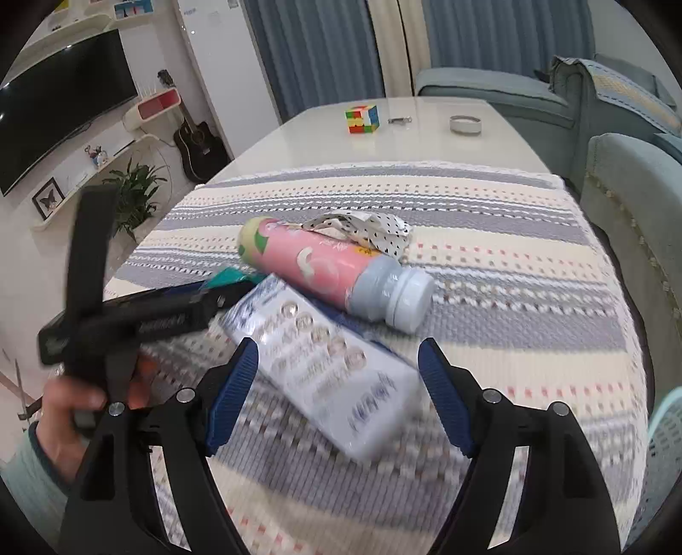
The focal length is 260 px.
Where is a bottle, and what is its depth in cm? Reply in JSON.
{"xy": [328, 269], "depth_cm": 17.6}
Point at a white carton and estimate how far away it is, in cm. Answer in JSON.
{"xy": [328, 363], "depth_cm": 13.6}
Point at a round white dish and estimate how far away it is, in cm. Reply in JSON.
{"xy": [466, 125], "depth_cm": 42.6}
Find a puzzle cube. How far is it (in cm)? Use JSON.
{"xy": [362, 120], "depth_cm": 49.9}
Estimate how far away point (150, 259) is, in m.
0.341
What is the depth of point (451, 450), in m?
0.117
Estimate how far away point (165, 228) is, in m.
0.406
